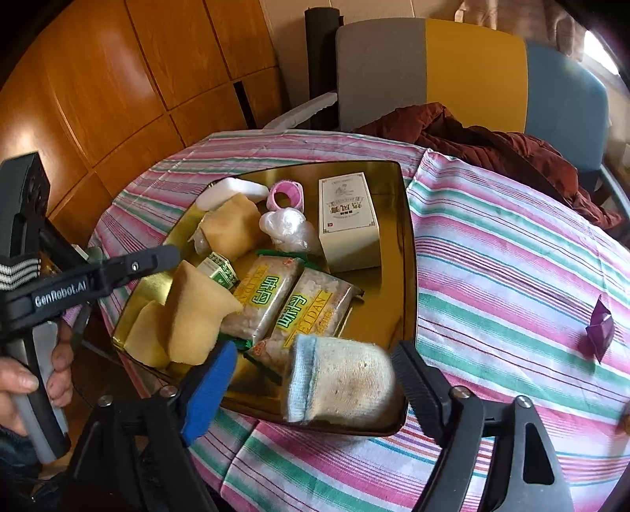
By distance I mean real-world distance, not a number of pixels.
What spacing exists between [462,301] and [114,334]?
0.35 m

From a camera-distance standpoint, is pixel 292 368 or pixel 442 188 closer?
pixel 292 368

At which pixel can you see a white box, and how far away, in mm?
(347, 222), 204 mm

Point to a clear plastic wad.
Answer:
(286, 226)

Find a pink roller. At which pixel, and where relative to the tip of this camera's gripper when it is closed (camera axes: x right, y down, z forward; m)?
[284, 195], offset (-0.033, -0.125, 0.128)

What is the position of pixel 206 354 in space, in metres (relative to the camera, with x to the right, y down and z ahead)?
(-0.088, 0.064, 0.178)

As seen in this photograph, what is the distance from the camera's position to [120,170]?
2.048ft

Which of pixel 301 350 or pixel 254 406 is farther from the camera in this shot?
pixel 254 406

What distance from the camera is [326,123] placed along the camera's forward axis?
3.087ft

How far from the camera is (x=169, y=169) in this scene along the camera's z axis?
60.3 centimetres

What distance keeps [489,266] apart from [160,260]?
29.8cm

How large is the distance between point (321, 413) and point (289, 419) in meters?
0.02

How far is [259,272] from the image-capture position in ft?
0.75

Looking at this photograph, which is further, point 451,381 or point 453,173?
point 453,173

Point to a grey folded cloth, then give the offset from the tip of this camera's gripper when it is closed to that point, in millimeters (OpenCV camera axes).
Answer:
[338, 384], offset (12, 22, -8)

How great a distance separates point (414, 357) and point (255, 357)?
0.12 metres

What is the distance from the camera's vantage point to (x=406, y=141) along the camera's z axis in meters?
0.45

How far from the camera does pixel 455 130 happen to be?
0.41 m

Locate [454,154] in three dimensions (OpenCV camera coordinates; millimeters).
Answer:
(276, -238, 375)

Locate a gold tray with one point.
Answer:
[407, 252]

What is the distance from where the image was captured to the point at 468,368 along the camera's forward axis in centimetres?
15.7

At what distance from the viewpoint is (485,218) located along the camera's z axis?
0.809 ft

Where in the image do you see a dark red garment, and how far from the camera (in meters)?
(484,145), 0.366 meters
